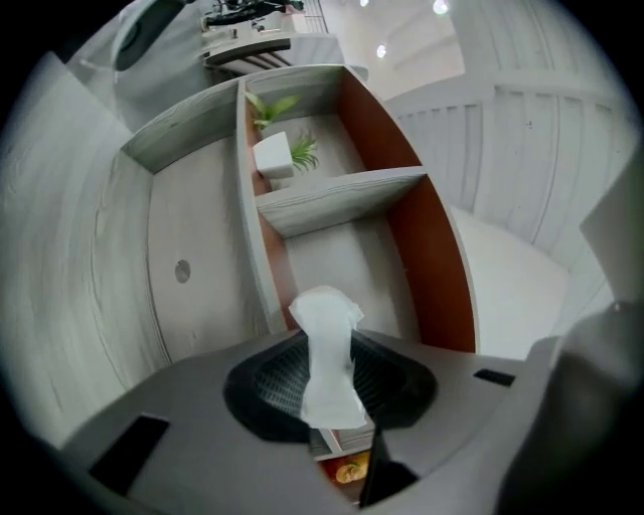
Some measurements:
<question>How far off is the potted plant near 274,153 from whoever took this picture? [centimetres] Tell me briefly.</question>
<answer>16.8cm or so.</answer>
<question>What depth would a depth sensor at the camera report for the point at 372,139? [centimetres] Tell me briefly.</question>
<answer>Close to 23.0cm.</answer>
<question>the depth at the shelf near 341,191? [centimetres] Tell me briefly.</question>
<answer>Somewhere near 15.5cm.</answer>
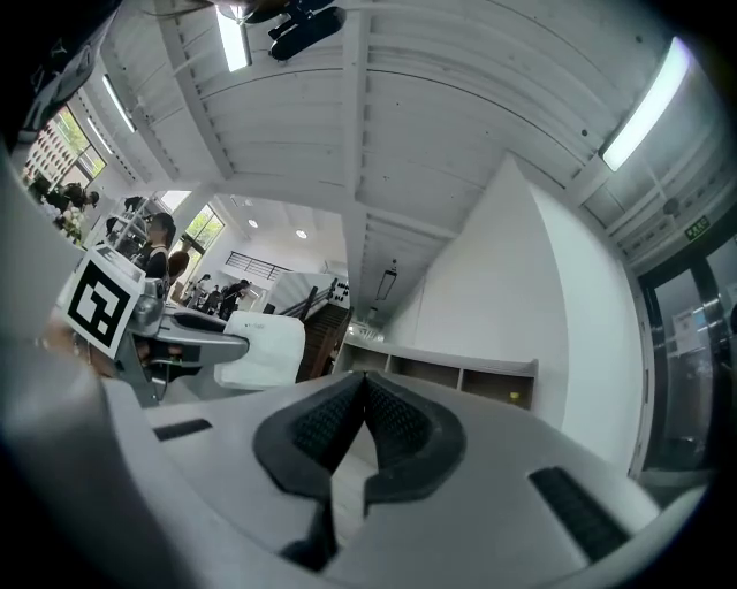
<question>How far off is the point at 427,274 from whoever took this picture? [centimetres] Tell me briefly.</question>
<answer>264.8cm or so.</answer>
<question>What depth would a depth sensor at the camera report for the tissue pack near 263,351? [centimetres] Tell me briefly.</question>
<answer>Close to 18.5cm.</answer>
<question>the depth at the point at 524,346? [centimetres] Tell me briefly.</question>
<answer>Somewhere near 58.8cm.</answer>
